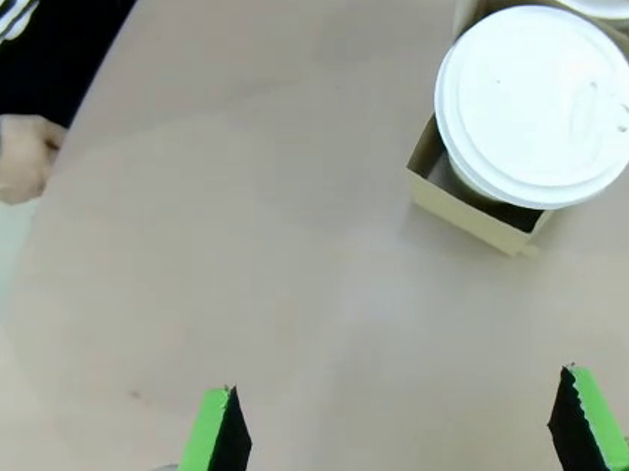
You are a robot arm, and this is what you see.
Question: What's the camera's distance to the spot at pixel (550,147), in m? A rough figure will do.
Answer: 0.22 m or so.

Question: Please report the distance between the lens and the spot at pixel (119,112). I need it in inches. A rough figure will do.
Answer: Estimated at 18 in.

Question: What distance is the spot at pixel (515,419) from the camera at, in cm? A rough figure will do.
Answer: Around 34 cm.

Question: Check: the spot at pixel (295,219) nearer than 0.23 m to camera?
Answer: nope

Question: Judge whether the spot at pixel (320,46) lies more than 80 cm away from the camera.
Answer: nope

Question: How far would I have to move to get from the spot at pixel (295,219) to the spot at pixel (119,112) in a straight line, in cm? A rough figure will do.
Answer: They're about 20 cm apart.

